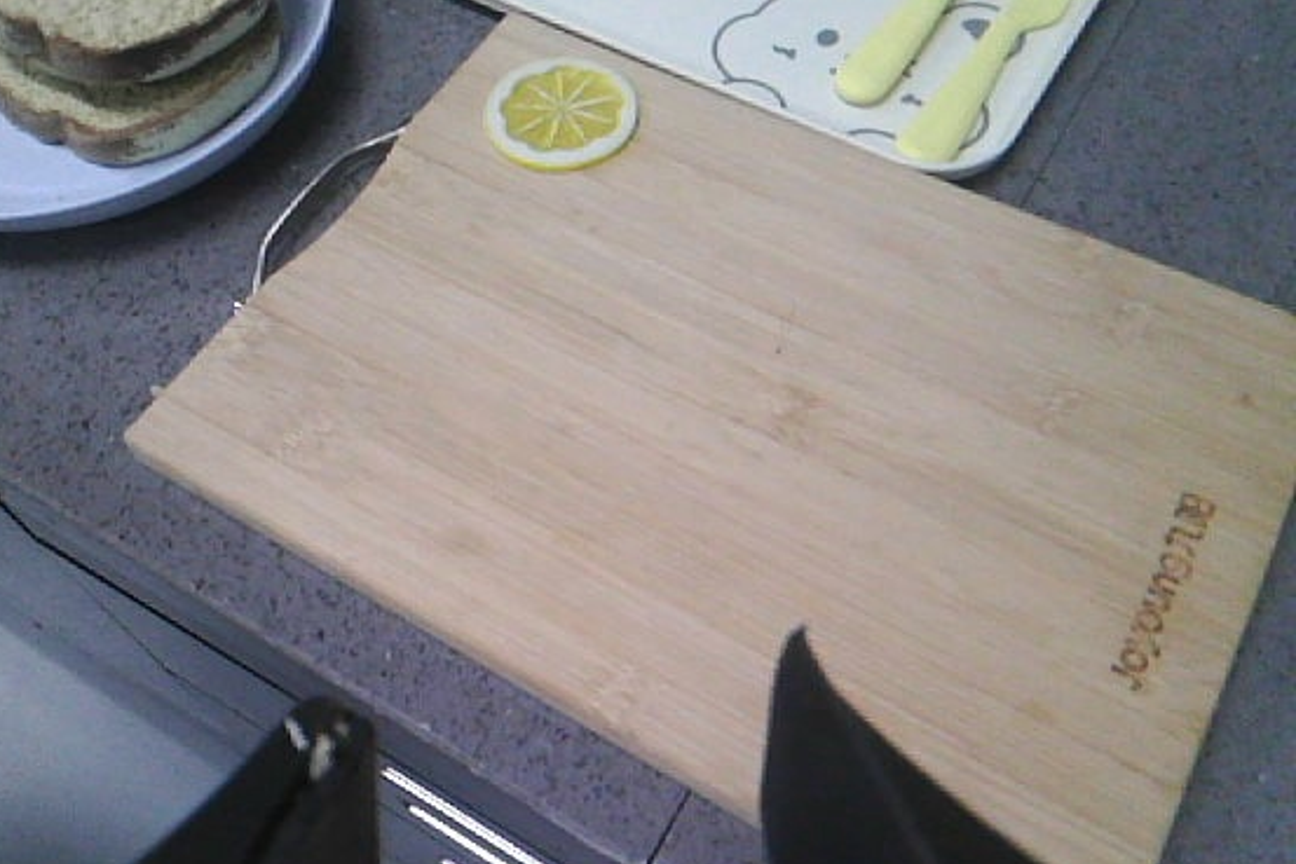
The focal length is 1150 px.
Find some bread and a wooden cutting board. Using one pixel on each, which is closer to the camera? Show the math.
Bread: at (106, 3), depth ≈ 43.1 cm
Wooden cutting board: at (694, 396), depth ≈ 38.0 cm
Compare the depths: 38.0 < 43.1
Closer to the camera: wooden cutting board
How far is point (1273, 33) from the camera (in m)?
0.472
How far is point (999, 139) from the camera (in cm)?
43.7
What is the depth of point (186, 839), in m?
0.085
